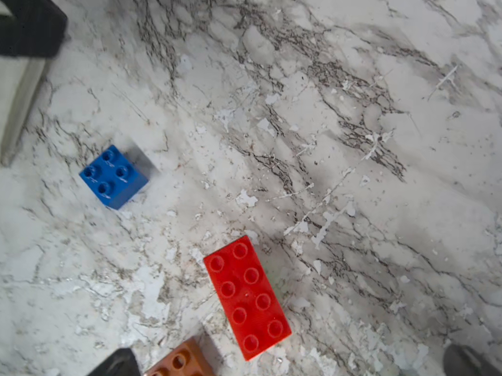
<question>Which direction in the picture, left or right, would the blue brick seen at (x=110, y=176) travel if it were pushed directly toward the gripper?</question>
<answer>Right.</answer>
<question>Scanning the image column by column from right to left, which do you reach first, the longer red lego brick seen at (x=254, y=311) or the blue brick seen at (x=110, y=176)?</question>
<answer>The longer red lego brick.</answer>
